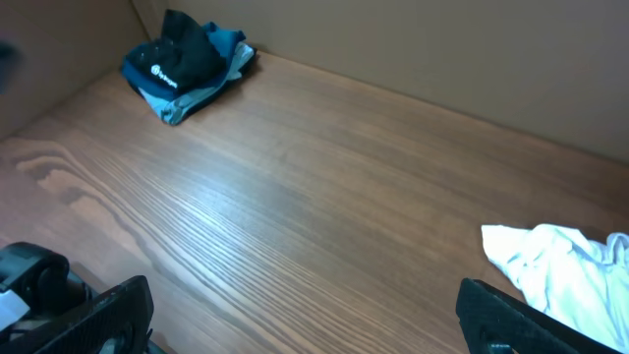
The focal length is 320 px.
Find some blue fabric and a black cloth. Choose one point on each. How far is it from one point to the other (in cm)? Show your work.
Blue fabric: at (226, 38), depth ~ 83.4 cm
Black cloth: at (180, 60), depth ~ 77.9 cm
Offset in the image plane ~ 12.5 cm
Depth offset = 83.4 - 77.9 = 5.5 cm
Total distance = sqrt(offset in the image plane**2 + depth offset**2) = sqrt(12.5**2 + 5.5**2) = 13.7 cm
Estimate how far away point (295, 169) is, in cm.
68.8
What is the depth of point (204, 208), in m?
0.64
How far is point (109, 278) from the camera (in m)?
0.56
